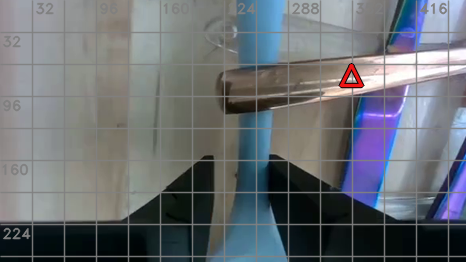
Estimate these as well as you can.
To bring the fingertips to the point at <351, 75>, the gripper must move 34 mm to the right, 41 mm up and 5 mm back.
